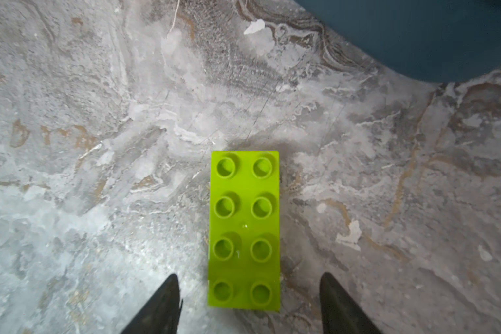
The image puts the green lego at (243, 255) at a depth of 0.095 meters.
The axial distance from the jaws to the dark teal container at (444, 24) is 0.020 meters.
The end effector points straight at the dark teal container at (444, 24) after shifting 0.065 meters right and 0.092 meters up.
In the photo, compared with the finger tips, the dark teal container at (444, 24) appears higher.
